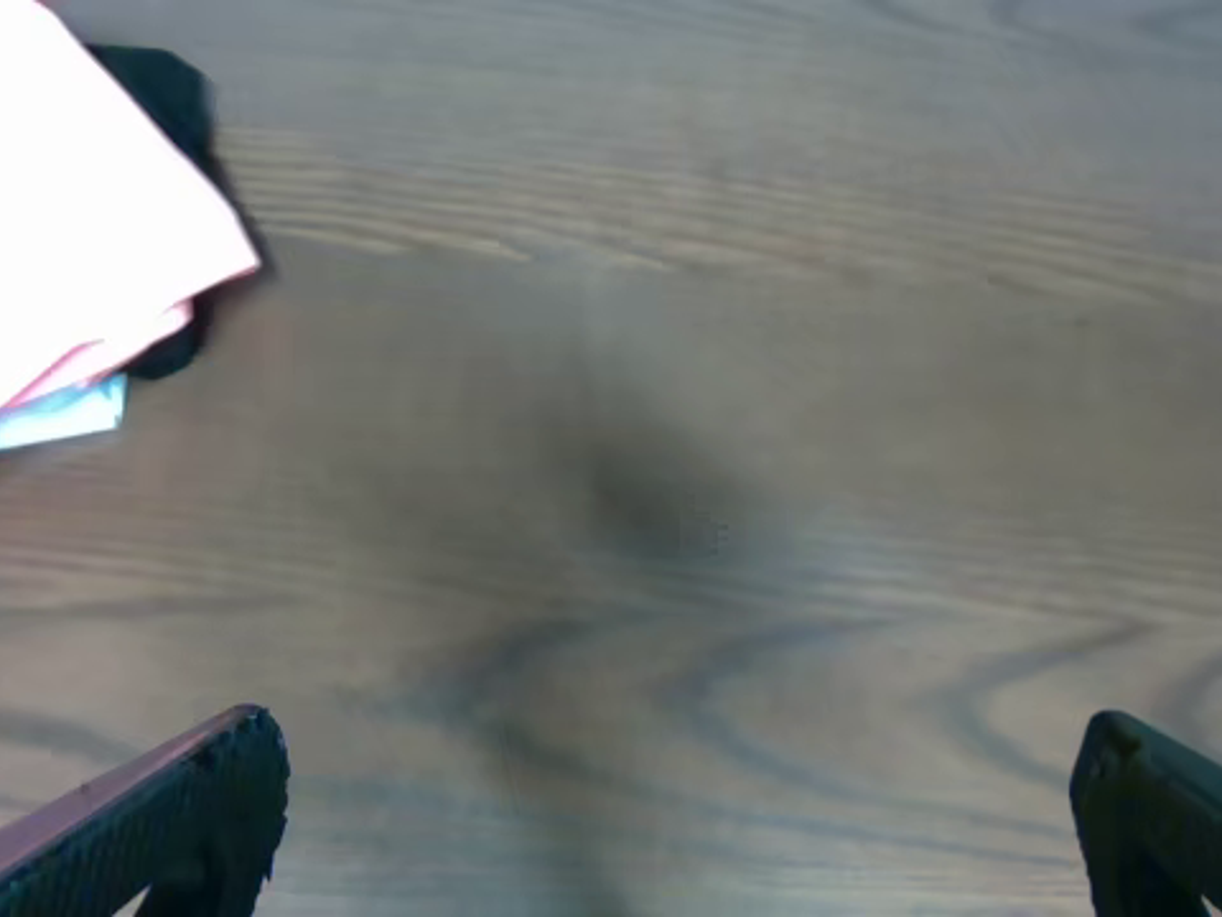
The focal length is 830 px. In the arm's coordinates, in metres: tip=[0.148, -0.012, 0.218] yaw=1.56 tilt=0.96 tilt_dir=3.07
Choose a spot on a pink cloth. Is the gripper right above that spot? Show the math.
Pink cloth: pixel (36, 220)
Spot straight below the gripper: (606, 859)
Gap right in the image ≈ -0.249 m
Gap up in the image ≈ 0.232 m
Image right, in the arm's axes = (cos(yaw), sin(yaw)) = (cos(1.56), sin(1.56)) = (0.011, 1.000)
Image up, in the arm's axes = (-sin(yaw), cos(yaw)) = (-1.000, 0.011)
Move = gap right × image right + gap up × image up = -0.249 × (0.011, 1.000) + 0.232 × (-1.000, 0.011) = (-0.235, -0.246) m
Target = tip + move = (0.148, -0.012) + (-0.235, -0.246) = (-0.087, -0.258) m
Distance to move = √((-0.235)² + (-0.246)²) = 0.340 m
Lined up (within 0.02 m)? 0.340 ≥ 0.02, so no
